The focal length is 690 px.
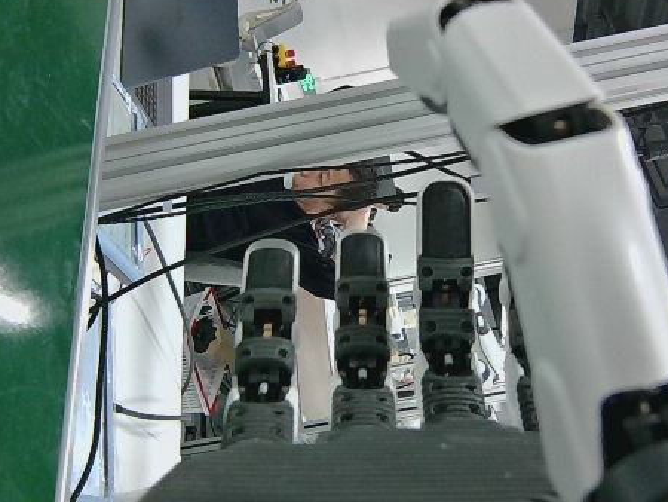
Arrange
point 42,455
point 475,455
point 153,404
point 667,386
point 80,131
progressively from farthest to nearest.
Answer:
1. point 153,404
2. point 80,131
3. point 42,455
4. point 475,455
5. point 667,386

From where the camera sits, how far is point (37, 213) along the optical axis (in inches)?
13.30

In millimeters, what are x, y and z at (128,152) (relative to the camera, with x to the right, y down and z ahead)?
(-175, -84, 599)

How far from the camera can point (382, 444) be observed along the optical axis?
0.122m

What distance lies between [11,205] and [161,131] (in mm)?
301

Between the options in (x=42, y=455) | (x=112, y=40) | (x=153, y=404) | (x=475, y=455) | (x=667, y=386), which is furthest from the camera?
(x=153, y=404)

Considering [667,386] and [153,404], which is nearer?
[667,386]

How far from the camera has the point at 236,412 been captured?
10.12 inches

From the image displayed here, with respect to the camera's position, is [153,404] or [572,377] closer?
[572,377]

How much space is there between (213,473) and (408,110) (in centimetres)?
48.7

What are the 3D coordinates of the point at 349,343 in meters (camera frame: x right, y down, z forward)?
(0.005, 0.031, 0.230)

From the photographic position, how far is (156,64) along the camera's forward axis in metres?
1.248

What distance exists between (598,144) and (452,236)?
0.365 feet

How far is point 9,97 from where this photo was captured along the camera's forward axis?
0.335m

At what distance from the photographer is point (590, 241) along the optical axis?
10.0 cm

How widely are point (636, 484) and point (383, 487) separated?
0.037 m

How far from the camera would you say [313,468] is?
0.372ft

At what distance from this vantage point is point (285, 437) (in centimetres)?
23.8

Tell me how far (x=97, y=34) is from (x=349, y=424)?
14.16 inches

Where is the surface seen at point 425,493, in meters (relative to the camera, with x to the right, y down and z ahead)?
(0.014, 0.037, 0.105)

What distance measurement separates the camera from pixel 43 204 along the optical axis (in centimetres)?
34.6

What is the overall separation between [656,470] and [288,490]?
53mm
